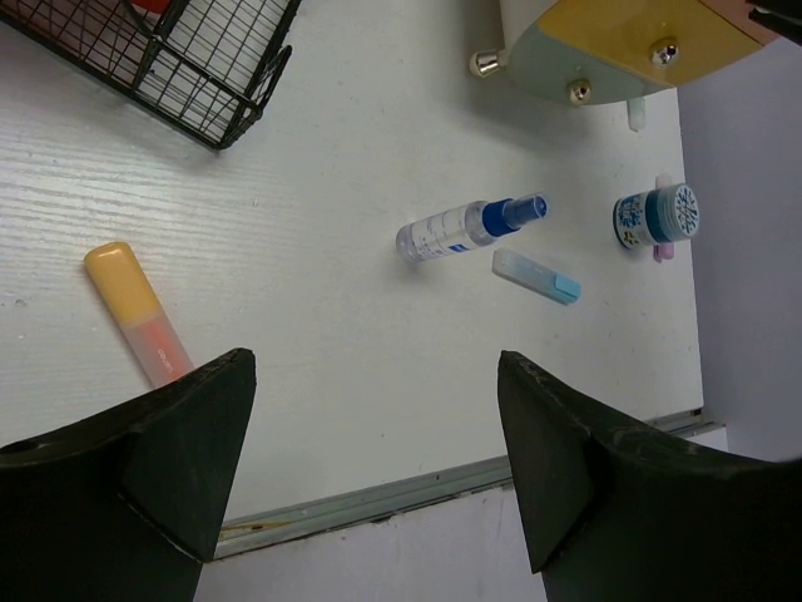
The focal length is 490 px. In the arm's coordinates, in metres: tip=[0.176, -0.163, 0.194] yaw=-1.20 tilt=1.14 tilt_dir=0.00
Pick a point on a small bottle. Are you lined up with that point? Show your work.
Small bottle: pixel (471, 226)
Spot straight below the gripper: (194, 363)
Offset right in the image ≈ 0.149 m
Offset up in the image ≈ 0.091 m
Image right, in the arm's axes = (cos(yaw), sin(yaw)) = (cos(-1.20), sin(-1.20)) = (0.362, -0.932)
Image up, in the arm's axes = (-sin(yaw), cos(yaw)) = (0.932, 0.362)
Move = offset right × image right + offset up × image up = 0.149 × (0.362, -0.932) + 0.091 × (0.932, 0.362) = (0.139, -0.106) m
Target = tip + move = (0.176, -0.163) + (0.139, -0.106) = (0.315, -0.269) m
Distance to move = √(0.139² + (-0.106)²) = 0.175 m
Lined up (within 0.02 m)? 0.175 ≥ 0.02, so no
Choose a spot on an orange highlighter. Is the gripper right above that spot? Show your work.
Orange highlighter: pixel (113, 266)
Spot straight below the gripper: (194, 363)
Offset right in the image ≈ -0.049 m
Offset up in the image ≈ 0.050 m
Image right, in the arm's axes = (cos(yaw), sin(yaw)) = (cos(-1.20), sin(-1.20)) = (0.362, -0.932)
Image up, in the arm's axes = (-sin(yaw), cos(yaw)) = (0.932, 0.362)
Move = offset right × image right + offset up × image up = -0.049 × (0.362, -0.932) + 0.050 × (0.932, 0.362) = (0.029, 0.064) m
Target = tip + move = (0.176, -0.163) + (0.029, 0.064) = (0.205, -0.099) m
Distance to move = √(0.029² + 0.064²) = 0.070 m
Lined up (within 0.02 m)? 0.070 ≥ 0.02, so no
